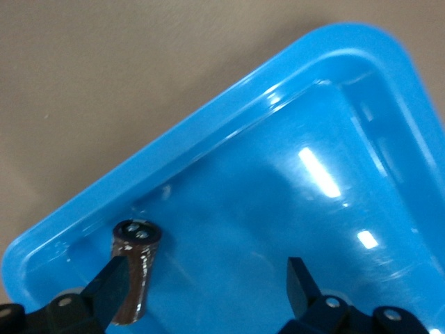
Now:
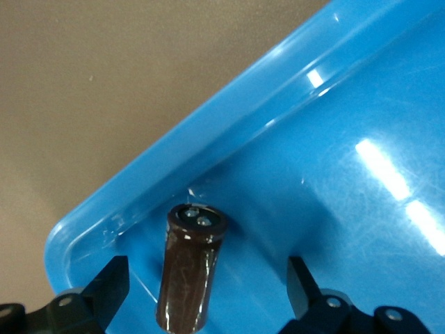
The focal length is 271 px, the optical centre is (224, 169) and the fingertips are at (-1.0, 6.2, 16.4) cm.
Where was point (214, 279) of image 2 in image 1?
[153, 279]
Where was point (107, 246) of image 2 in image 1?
[59, 256]
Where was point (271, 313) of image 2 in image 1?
[203, 304]
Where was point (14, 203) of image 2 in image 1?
out of view
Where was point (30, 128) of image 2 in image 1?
out of view
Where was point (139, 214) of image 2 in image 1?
[88, 229]
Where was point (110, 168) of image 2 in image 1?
[64, 194]
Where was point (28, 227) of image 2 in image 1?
out of view
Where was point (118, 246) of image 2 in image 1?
[69, 255]
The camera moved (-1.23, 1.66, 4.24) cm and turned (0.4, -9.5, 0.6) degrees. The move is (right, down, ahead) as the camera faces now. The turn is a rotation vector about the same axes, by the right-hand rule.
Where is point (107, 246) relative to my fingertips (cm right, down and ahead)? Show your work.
In image 1: (59, 256)
Lens distortion: small
With the camera's turn undone = (59, 256) rotated by (-0.4, 9.5, -0.6) degrees = (116, 252)
Disparity in x = 116 - 107 = 9 px, too small to triangulate
Depth ≈ 15.2 cm
Right of the camera = (x - centre x) × depth / focal length = (107 - 224) × 15.2 / 271 = -6.6 cm
Down from the camera = (y - centre y) × depth / focal length = (246 - 169) × 15.2 / 271 = 4.3 cm
From the fingertips = (right, down, depth) - fingertips = (-6.6, 4.3, 15.2) - (-1.0, 6.2, 16.4) = (-5.6, -1.9, -1.2) cm
Would the fingertips close on that exact spot? no
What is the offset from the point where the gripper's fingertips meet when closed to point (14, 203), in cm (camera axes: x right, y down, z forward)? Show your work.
In image 1: out of view, so can't triangulate
Depth ≈ 17.4 cm
Right of the camera ≈ -13.7 cm
Down from the camera ≈ 2.2 cm
From the fingertips = (right, down, depth) - fingertips = (-13.7, 2.2, 17.4) - (-1.0, 6.2, 16.4) = (-12.7, -4.0, 1.0) cm
Would the fingertips close on that exact spot? no
